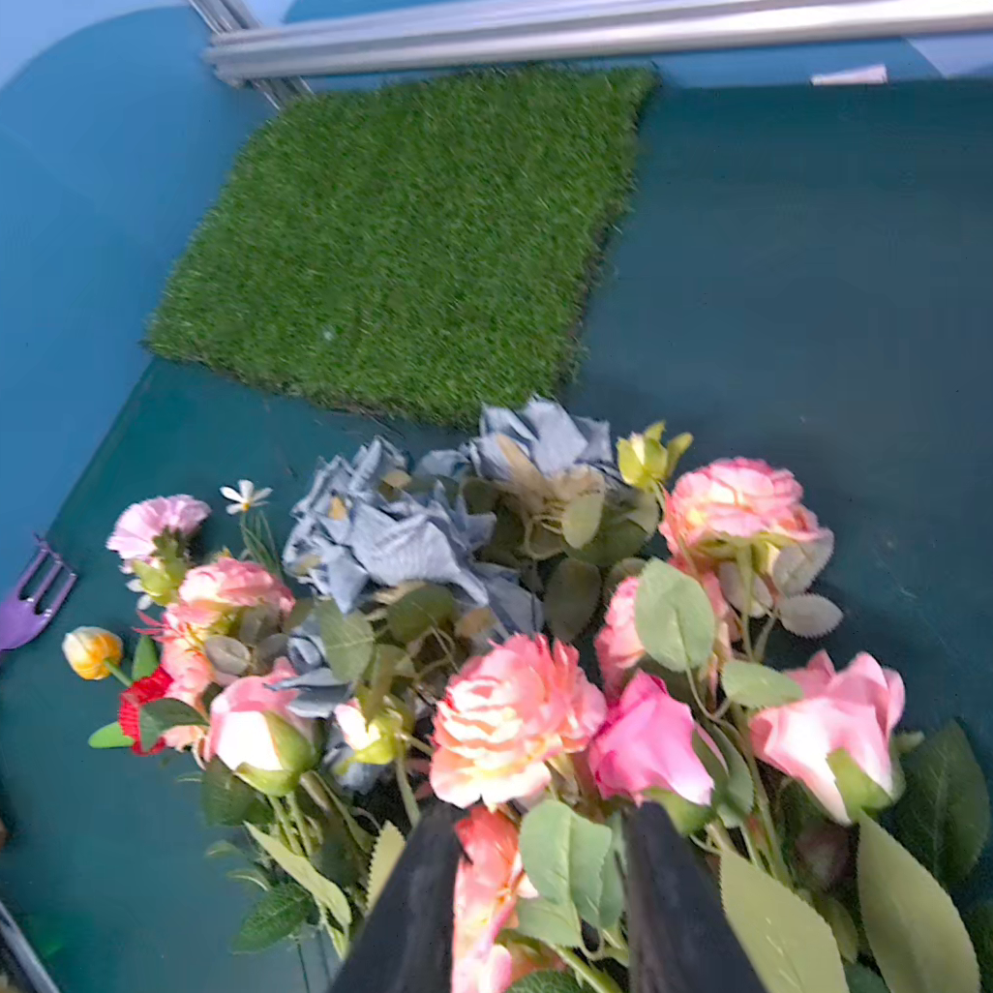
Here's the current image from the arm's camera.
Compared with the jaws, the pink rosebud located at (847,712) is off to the right.
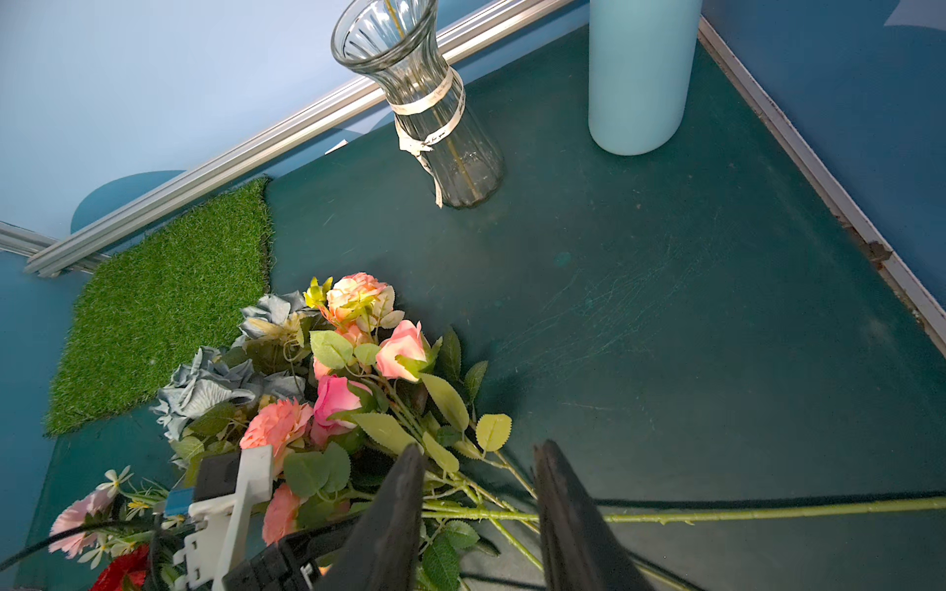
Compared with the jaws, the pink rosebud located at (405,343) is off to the left.
